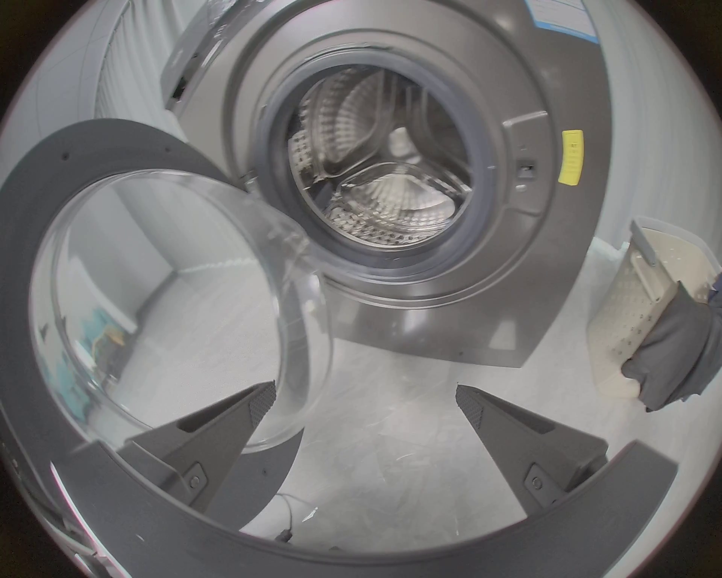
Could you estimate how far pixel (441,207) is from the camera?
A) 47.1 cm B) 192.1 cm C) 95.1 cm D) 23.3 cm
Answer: A) 47.1 cm
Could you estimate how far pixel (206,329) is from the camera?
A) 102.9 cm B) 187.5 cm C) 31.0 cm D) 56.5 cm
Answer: A) 102.9 cm
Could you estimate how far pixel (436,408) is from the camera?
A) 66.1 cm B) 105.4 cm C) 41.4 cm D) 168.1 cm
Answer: C) 41.4 cm
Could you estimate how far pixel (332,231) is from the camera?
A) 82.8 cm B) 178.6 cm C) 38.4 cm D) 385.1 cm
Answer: C) 38.4 cm
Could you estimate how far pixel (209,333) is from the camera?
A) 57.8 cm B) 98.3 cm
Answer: B) 98.3 cm
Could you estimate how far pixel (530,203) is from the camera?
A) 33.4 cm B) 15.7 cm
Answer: B) 15.7 cm
